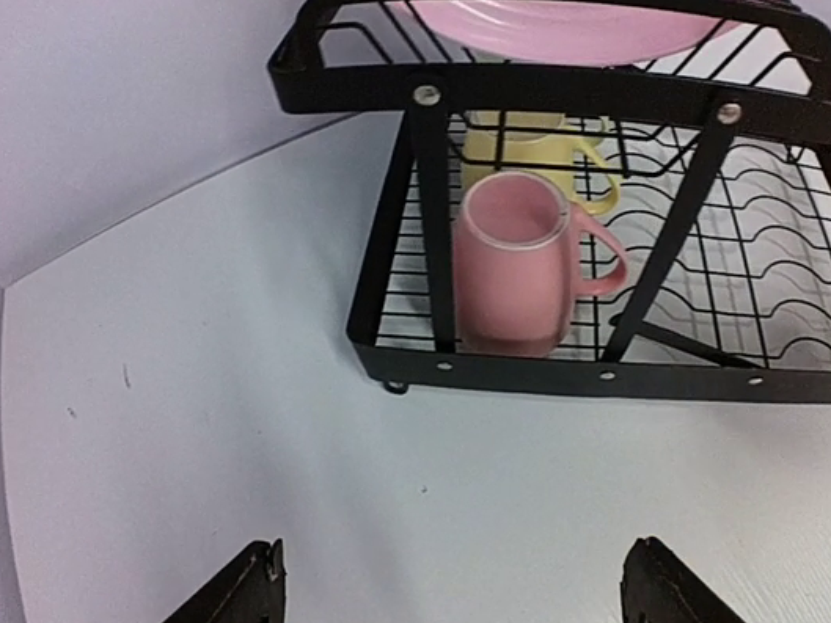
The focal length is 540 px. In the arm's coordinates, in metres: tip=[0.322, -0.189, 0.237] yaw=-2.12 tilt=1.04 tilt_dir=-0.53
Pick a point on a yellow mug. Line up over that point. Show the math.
Yellow mug: at (530, 143)
Going straight down, the gripper lands at: (465, 605)
Error right in the picture ≈ 0.042 m
Error up in the picture ≈ 0.242 m
Picture right, in the arm's axes = (cos(yaw), sin(yaw)) = (cos(-2.12), sin(-2.12)) = (-0.522, -0.853)
Picture up, in the arm's axes = (-sin(yaw), cos(yaw)) = (0.853, -0.522)
Move = error right × picture right + error up × picture up = 0.042 × (-0.522, -0.853) + 0.242 × (0.853, -0.522) = (0.185, -0.162) m
New position = tip + move = (0.322, -0.189) + (0.185, -0.162) = (0.507, -0.351) m
Length of the move = √(0.185² + (-0.162)²) = 0.246 m
Lined up before moving (within 0.02 m)? 0.246 ≥ 0.02, so no
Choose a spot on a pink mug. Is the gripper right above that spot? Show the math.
Pink mug: at (517, 248)
Going straight down, the gripper lands at: (465, 605)
Error right in the picture ≈ 0.028 m
Error up in the picture ≈ 0.159 m
Picture right, in the arm's axes = (cos(yaw), sin(yaw)) = (cos(-2.12), sin(-2.12)) = (-0.522, -0.853)
Picture up, in the arm's axes = (-sin(yaw), cos(yaw)) = (0.853, -0.522)
Move = error right × picture right + error up × picture up = 0.028 × (-0.522, -0.853) + 0.159 × (0.853, -0.522) = (0.121, -0.107) m
New position = tip + move = (0.322, -0.189) + (0.121, -0.107) = (0.443, -0.296) m
Length of the move = √(0.121² + (-0.107)²) = 0.162 m
Lined up (within 0.02 m)? 0.162 ≥ 0.02, so no
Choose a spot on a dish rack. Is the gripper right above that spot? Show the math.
Dish rack: at (772, 292)
Going straight down, the gripper lands at: (465, 605)
Error right in the picture ≈ 0.243 m
Error up in the picture ≈ 0.204 m
Picture right, in the arm's axes = (cos(yaw), sin(yaw)) = (cos(-2.12), sin(-2.12)) = (-0.522, -0.853)
Picture up, in the arm's axes = (-sin(yaw), cos(yaw)) = (0.853, -0.522)
Move = error right × picture right + error up × picture up = 0.243 × (-0.522, -0.853) + 0.204 × (0.853, -0.522) = (0.047, -0.314) m
New position = tip + move = (0.322, -0.189) + (0.047, -0.314) = (0.369, -0.503) m
Length of the move = √(0.047² + (-0.314)²) = 0.317 m
Lined up (within 0.02 m)? 0.317 ≥ 0.02, so no
